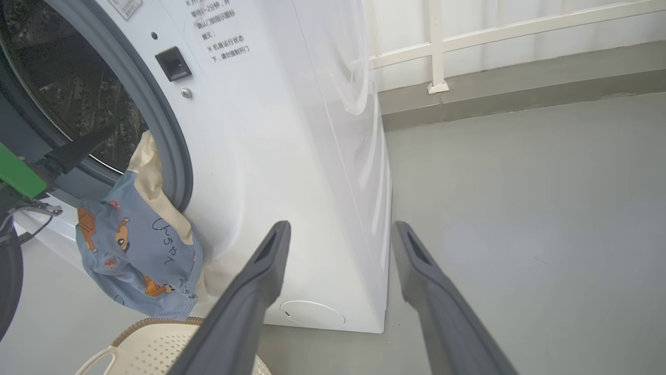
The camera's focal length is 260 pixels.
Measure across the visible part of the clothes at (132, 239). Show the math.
Real size ~ 13.4 cm
Edges: (82, 262), (184, 216)
Size in the image = sqrt((184 - 82)**2 + (262 - 216)**2) = 112 px
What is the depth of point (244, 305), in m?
0.066
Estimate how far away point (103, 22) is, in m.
0.181
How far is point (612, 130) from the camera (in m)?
0.634
